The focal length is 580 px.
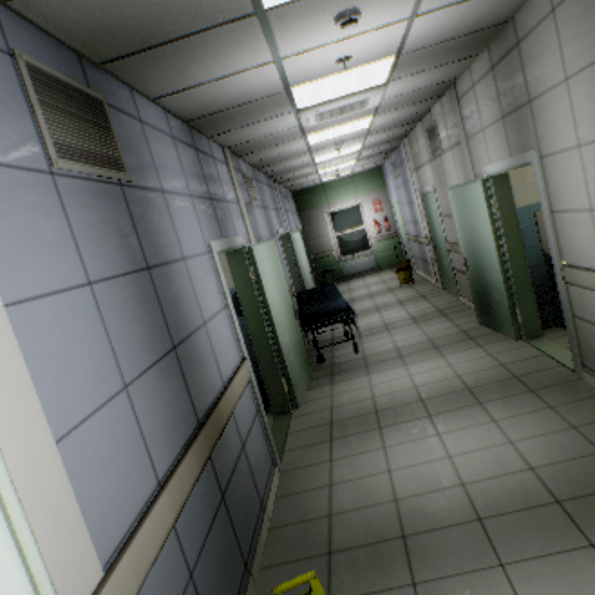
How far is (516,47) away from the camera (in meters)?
5.14

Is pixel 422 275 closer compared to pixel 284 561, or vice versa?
pixel 284 561

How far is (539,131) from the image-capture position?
16.6ft

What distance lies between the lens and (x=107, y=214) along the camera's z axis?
9.80ft

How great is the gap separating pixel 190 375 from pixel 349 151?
9.01 meters

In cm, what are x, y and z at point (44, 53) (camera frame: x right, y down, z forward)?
(-118, -113, 279)

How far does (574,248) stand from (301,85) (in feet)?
9.12

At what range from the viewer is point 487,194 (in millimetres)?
6970

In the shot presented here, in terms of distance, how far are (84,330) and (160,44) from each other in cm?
189

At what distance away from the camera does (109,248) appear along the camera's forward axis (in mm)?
2881

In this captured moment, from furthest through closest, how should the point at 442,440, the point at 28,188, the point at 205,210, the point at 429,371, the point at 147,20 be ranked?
the point at 429,371 > the point at 205,210 > the point at 442,440 > the point at 147,20 > the point at 28,188

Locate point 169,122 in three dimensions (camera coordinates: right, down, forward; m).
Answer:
(-1.06, -1.43, 4.88)

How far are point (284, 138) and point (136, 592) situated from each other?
6.66 m

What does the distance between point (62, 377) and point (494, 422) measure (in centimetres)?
400

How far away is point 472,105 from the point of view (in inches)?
271

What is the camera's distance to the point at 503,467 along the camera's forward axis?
4207 millimetres

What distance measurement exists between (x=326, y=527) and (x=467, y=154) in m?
5.35

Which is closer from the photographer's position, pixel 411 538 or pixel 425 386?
pixel 411 538

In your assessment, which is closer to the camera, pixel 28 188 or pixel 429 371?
pixel 28 188

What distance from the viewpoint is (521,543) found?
328 cm

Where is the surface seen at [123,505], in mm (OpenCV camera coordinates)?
(-693, 837, 2274)

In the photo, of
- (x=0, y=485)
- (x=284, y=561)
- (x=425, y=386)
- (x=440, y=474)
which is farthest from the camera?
(x=425, y=386)

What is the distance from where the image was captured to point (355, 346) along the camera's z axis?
351 inches
